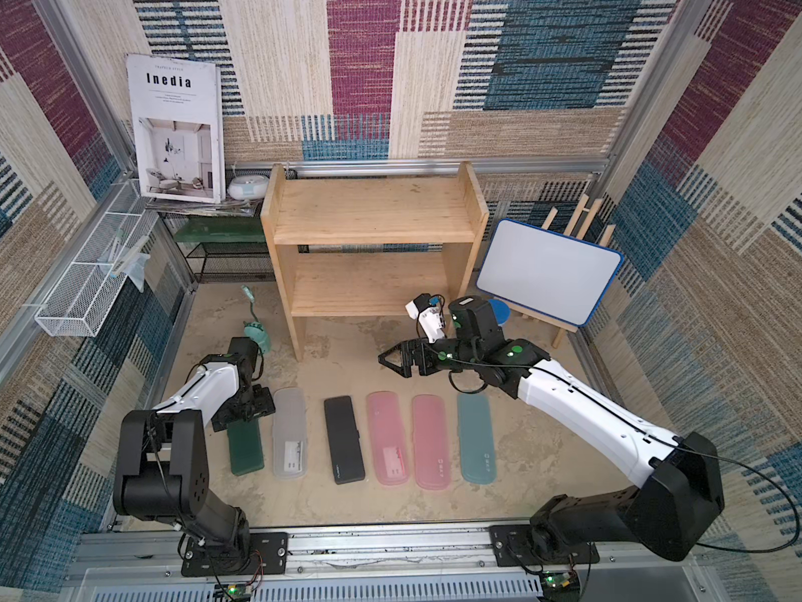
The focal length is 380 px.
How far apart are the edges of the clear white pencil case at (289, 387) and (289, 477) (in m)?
0.221
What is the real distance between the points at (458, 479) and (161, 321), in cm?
90.8
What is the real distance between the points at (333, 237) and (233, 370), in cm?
29.7
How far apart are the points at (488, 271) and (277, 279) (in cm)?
59.6
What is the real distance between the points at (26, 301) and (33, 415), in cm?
20.0
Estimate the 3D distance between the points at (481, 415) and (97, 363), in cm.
89.2
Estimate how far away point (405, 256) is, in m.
0.980
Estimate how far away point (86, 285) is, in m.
0.746
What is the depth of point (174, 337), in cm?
116.2
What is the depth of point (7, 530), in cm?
61.5
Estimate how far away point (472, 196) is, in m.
0.698
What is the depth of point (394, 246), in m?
1.195
